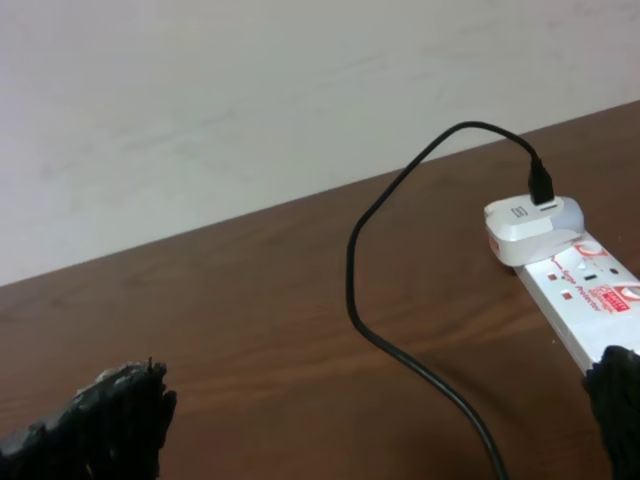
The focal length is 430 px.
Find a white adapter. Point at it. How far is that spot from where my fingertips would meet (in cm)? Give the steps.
Where the fingertips would meet: at (365, 397), depth ≈ 9.5 cm
White adapter: at (603, 311), depth ≈ 26.6 cm
Forward = object depth − fingertip depth = 26.6 − 9.5 = 17.1 cm
Right of the fingertips ≈ 14.7 cm
Down from the fingertips ≈ 1.1 cm
Total distance = √(forward² + right² + down²) = √(17.1² + 14.7² + 1.1²) = 22.6 cm
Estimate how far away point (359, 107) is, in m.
0.561
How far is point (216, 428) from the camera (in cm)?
30.8
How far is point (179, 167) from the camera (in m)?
0.588
